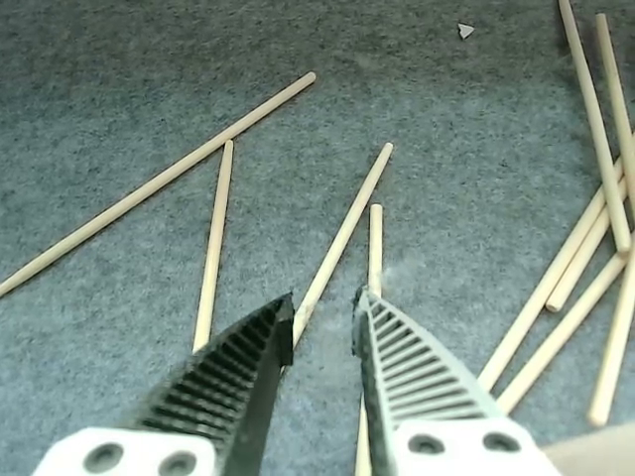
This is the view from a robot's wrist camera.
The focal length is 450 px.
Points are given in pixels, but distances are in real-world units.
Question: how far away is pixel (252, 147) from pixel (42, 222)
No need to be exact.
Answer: ~10cm

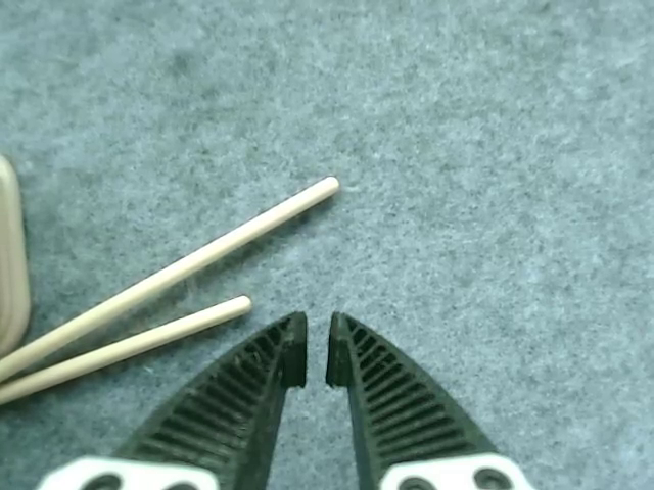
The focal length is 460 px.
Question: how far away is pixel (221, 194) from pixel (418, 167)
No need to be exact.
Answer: ~10cm

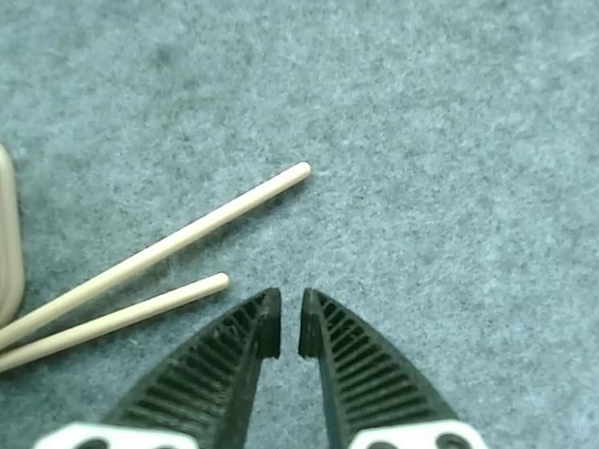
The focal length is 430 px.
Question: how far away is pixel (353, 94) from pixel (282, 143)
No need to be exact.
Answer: ~5cm

